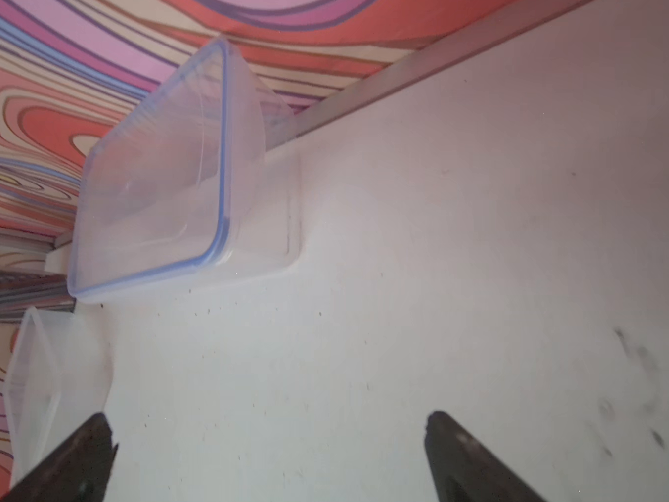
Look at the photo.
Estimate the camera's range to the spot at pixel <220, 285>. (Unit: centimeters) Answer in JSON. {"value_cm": 29.9}
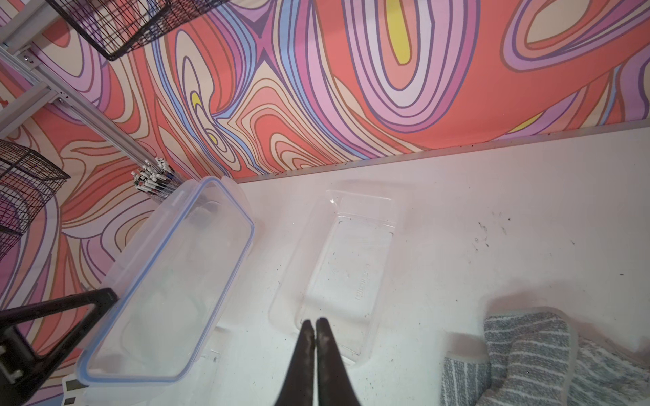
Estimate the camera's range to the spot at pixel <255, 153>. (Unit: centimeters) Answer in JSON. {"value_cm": 62.4}
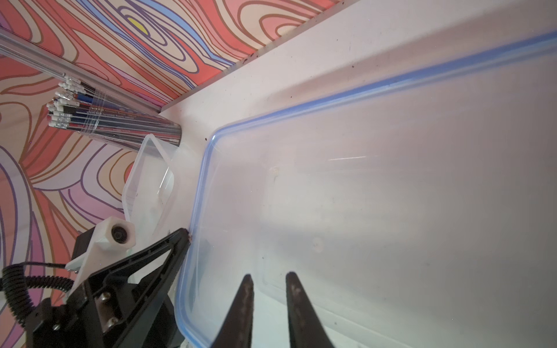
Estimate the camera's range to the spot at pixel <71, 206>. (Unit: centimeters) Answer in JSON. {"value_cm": 46.7}
